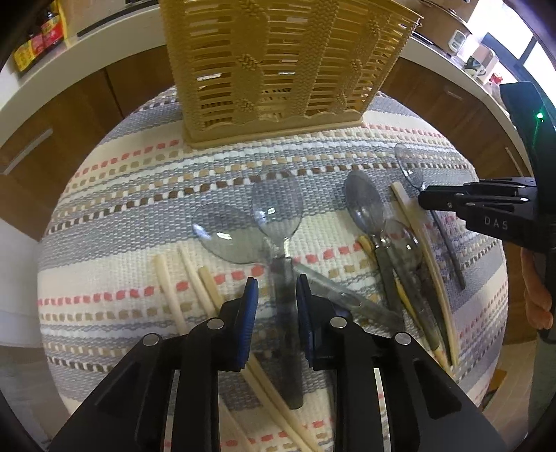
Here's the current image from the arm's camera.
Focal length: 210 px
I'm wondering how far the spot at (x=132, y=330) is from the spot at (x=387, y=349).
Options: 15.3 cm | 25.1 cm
15.3 cm
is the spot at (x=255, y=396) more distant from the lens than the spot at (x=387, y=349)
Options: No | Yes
Yes
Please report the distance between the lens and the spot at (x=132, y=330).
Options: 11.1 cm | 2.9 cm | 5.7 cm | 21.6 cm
11.1 cm
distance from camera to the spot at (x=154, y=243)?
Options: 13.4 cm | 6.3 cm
13.4 cm
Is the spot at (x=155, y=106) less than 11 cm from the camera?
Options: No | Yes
No
